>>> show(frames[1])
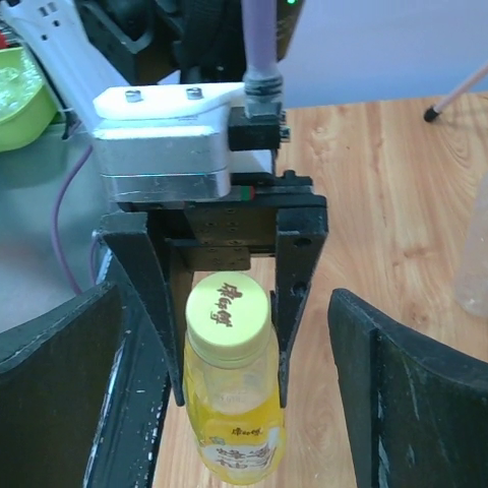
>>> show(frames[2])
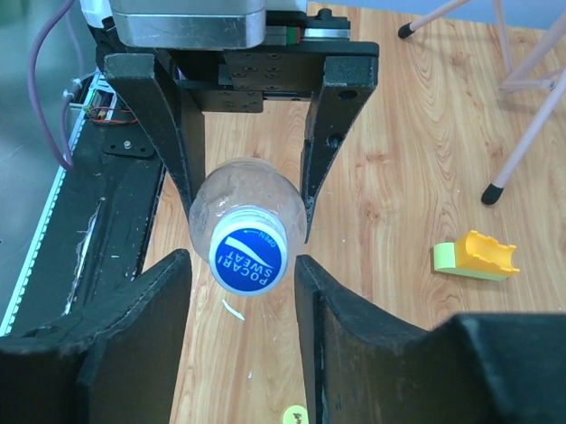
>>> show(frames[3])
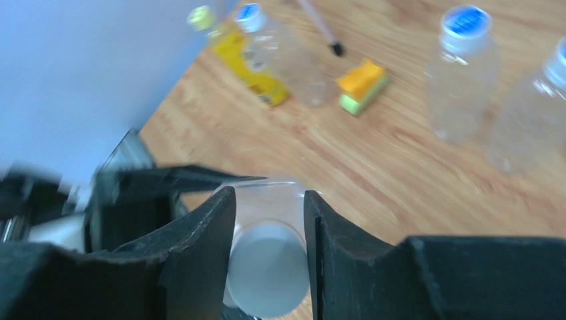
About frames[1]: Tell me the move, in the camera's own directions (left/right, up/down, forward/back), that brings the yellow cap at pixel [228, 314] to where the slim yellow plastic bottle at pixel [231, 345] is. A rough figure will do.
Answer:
right by 0.00 metres, down by 0.01 metres and back by 0.00 metres
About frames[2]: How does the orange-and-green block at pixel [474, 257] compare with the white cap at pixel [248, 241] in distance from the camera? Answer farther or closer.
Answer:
farther
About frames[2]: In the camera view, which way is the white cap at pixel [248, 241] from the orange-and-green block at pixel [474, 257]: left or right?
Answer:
left
